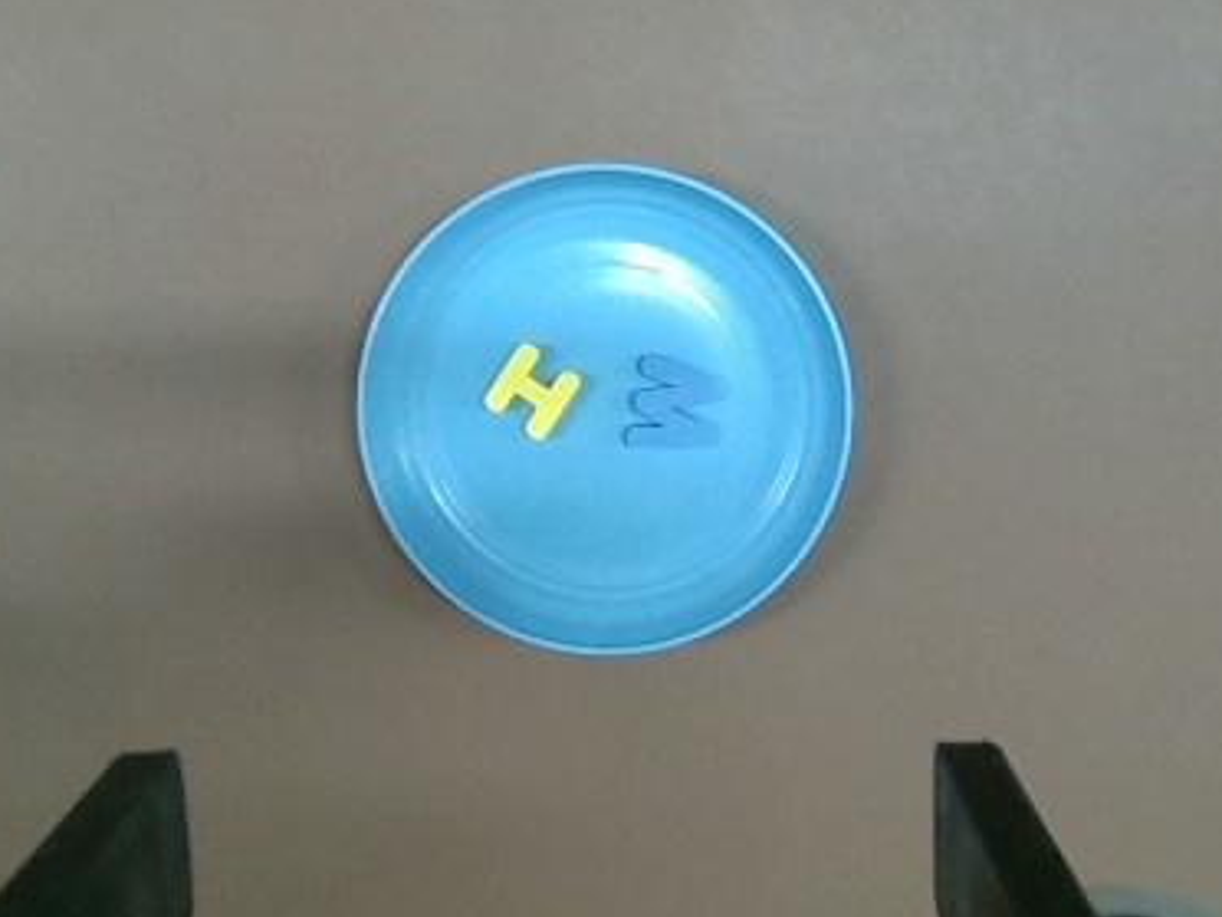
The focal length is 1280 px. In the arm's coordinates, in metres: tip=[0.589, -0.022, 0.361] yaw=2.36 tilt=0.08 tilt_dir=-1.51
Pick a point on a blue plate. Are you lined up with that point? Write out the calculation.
Blue plate: at (609, 376)
Where the gripper would land: (668, 394)
Error right in the image ≈ -0.024 m
Error up in the image ≈ 0.007 m
Image right, in the arm's axes = (cos(yaw), sin(yaw)) = (cos(2.36), sin(2.36)) = (-0.710, 0.704)
Image up, in the arm's axes = (-sin(yaw), cos(yaw)) = (-0.704, -0.710)
Move = error right × image right + error up × image up = -0.024 × (-0.710, 0.704) + 0.007 × (-0.704, -0.710) = (0.012, -0.022) m
New position = tip + move = (0.589, -0.022) + (0.012, -0.022) = (0.601, -0.044) m
Distance to move = √(0.012² + (-0.022)²) = 0.025 m
Lined up (within 0.02 m)? 0.025 ≥ 0.02, so no
